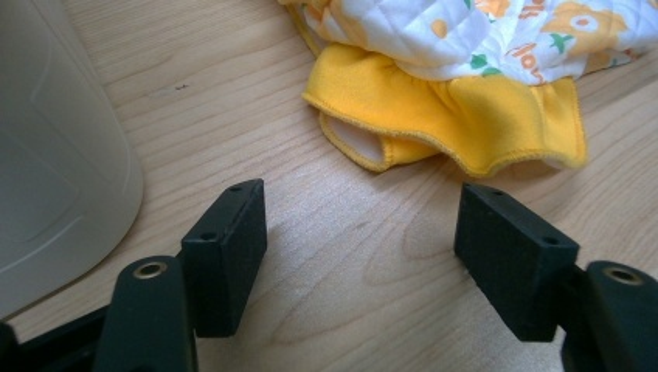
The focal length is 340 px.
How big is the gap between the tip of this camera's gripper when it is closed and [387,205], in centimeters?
1.0

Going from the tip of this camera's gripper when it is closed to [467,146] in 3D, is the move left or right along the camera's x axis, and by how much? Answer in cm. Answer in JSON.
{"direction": "right", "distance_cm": 3.4}

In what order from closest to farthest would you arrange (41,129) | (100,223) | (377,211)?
1. (41,129)
2. (100,223)
3. (377,211)

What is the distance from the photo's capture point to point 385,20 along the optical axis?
0.107 meters

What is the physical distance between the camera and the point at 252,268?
81 millimetres

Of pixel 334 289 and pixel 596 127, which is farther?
pixel 596 127

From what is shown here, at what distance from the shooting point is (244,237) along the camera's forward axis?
0.076 m

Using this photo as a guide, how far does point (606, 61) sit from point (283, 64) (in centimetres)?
13.6

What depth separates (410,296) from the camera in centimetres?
10.0

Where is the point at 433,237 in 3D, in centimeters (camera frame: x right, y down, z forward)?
(3.4, 1.7, 10.9)

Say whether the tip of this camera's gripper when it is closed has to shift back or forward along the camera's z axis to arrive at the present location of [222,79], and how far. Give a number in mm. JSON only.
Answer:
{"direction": "forward", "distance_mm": 30}

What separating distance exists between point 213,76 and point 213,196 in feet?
0.194

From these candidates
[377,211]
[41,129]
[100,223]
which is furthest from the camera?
[377,211]

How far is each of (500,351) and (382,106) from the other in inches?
3.24

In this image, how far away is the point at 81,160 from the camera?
7.9 centimetres

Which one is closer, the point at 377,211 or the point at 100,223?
the point at 100,223

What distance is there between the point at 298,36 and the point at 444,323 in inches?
5.31

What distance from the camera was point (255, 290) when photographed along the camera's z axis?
0.100 metres

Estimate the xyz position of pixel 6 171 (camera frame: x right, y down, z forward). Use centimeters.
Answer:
(-6.2, -0.3, 6.4)

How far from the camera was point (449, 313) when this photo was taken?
9.7 centimetres

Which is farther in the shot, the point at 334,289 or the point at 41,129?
the point at 334,289

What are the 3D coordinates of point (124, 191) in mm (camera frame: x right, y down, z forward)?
(-60, 1, 98)

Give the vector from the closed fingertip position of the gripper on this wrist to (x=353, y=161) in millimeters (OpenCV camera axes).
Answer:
(-1, -16, 9)

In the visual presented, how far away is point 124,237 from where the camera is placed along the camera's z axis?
10.7cm

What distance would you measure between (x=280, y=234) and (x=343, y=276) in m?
0.024

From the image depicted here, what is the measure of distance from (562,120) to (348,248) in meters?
0.095

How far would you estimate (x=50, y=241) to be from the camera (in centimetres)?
8.2
